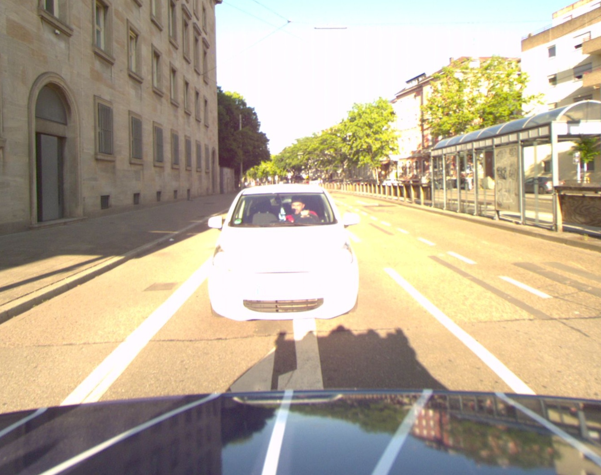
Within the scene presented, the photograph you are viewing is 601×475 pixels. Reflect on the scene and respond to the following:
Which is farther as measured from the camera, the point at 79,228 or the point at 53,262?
the point at 79,228

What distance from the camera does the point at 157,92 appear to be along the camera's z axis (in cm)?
2137

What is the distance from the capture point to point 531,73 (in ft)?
134

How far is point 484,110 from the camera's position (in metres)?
40.3

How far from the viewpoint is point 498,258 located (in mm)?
8199

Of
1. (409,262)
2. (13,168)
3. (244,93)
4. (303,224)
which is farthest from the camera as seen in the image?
(244,93)

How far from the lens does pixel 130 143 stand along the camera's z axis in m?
18.2

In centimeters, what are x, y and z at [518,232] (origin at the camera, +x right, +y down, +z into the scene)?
(545, -16, 1053)

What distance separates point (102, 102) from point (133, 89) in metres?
3.52

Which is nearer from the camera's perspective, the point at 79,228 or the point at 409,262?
the point at 409,262

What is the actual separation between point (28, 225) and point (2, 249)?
2349 mm

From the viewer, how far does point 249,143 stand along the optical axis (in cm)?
5333

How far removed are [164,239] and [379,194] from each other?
66.8 ft

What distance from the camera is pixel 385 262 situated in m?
8.10

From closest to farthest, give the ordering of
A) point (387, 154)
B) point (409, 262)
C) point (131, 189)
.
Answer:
point (409, 262)
point (131, 189)
point (387, 154)

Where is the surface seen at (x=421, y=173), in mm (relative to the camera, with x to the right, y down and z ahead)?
(17251, -9379, 59008)

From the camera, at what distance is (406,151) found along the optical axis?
6683cm

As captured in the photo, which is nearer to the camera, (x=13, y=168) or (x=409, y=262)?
(x=409, y=262)

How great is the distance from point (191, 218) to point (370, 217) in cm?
746

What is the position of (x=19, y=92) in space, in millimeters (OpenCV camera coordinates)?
(-7755, -3982, 10642)

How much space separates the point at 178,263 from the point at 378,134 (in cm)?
5957

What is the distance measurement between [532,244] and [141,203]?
16759 mm

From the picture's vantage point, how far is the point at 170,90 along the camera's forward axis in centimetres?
2411
